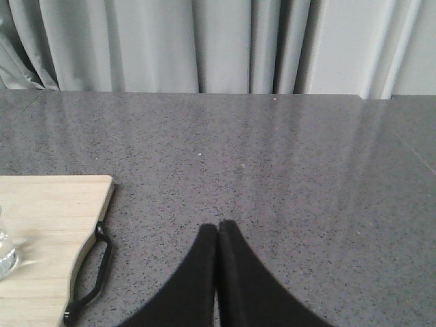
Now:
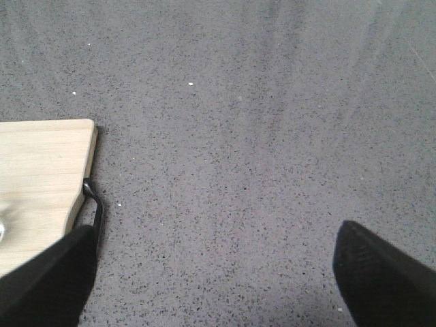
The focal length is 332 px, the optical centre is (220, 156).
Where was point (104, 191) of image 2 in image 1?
[114, 235]
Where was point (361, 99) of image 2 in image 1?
[353, 170]
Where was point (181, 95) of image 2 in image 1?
[191, 162]
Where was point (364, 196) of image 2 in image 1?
[362, 248]
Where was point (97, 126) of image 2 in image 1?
[114, 183]
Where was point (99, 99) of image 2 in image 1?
[118, 164]
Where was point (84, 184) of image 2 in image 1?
[98, 226]
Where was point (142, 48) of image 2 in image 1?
[159, 127]
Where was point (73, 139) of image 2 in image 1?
[92, 190]
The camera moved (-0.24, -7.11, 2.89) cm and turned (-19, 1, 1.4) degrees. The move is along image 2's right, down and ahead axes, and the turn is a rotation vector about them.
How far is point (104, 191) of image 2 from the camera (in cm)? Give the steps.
Match in image 1: (114, 235)
Lens distortion: small
Corrected for the turn = (114, 235) rotated by (19, -1, -1.4) degrees = (111, 126)
Disparity in y = 126 - 191 = -65 px
Pixels from centre = 126 - 156 = -30 px
Depth = (focal length × move down - pixels from centre × move ahead) / disparity = (332 × (-7.11) - (-30) × 2.89) / (-65) = (-2360.52 - (-86.7)) / (-65) = -2273.82 / (-65) = 35.0 cm
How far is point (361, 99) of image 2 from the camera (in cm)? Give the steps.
Match in image 1: (353, 170)
Lens distortion: small
Corrected for the turn = (353, 170) rotated by (19, -1, -1.4) degrees = (351, 54)
Disparity in y = 54 - 99 = -45 px
Pixels from centre = 54 - 156 = -102 px
Depth = (focal length × move down - pixels from centre × move ahead) / disparity = (332 × (-7.11) - (-102) × 2.89) / (-45) = (-2360.52 - (-294.78)) / (-45) = -2065.74 / (-45) = 45.9 cm
